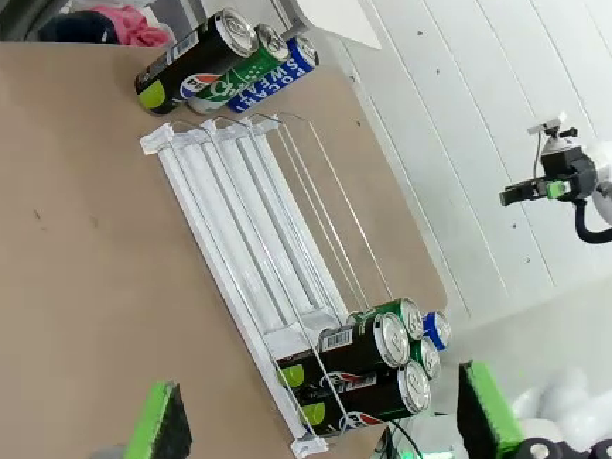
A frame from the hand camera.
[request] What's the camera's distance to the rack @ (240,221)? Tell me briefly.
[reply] From where the picture was taken, the rack @ (240,221) is about 58.7 centimeters away.
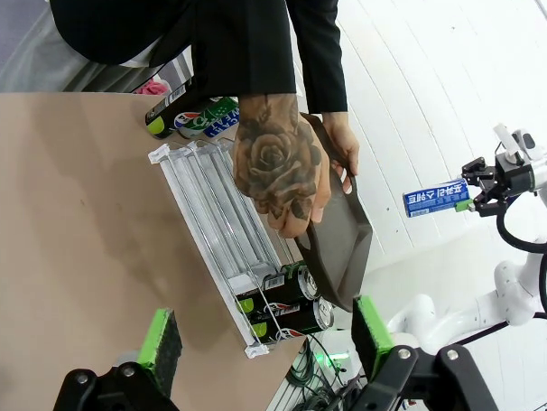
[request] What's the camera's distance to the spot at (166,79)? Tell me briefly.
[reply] From where the picture was taken, the spot at (166,79) is about 206.9 centimeters away.
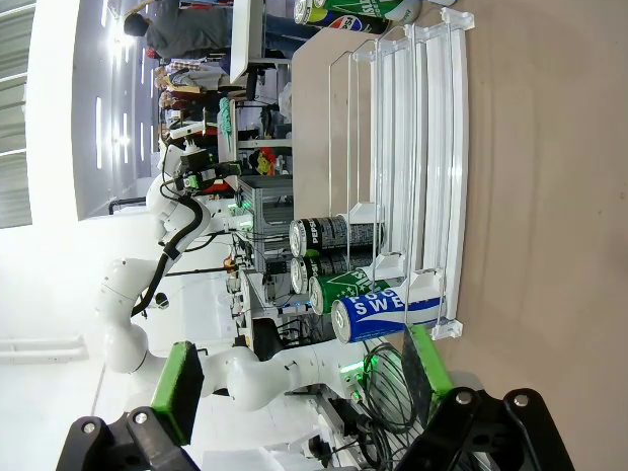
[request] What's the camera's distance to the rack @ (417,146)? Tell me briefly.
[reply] From where the picture was taken, the rack @ (417,146) is about 45.7 centimeters away.
